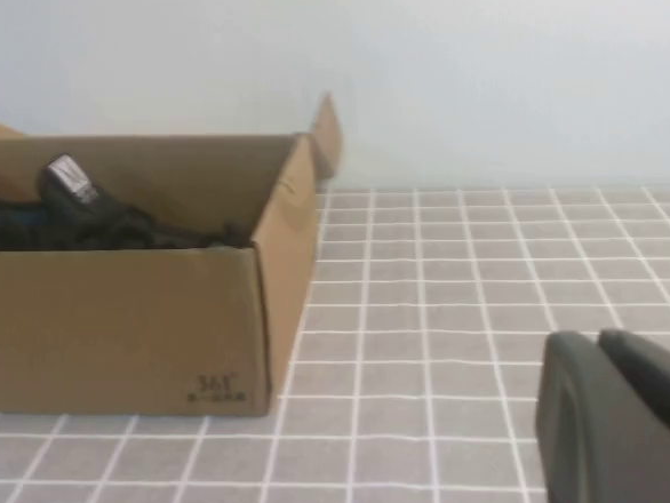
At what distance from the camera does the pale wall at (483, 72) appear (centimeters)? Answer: 70.8 centimeters
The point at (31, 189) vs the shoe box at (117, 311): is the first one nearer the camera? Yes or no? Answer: No
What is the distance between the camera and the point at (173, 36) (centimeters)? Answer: 71.7 centimeters
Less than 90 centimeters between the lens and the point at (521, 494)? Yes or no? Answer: Yes
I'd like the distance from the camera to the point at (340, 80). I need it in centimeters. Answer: 72.3 centimeters
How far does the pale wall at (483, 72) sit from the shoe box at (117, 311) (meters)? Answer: 0.463 meters
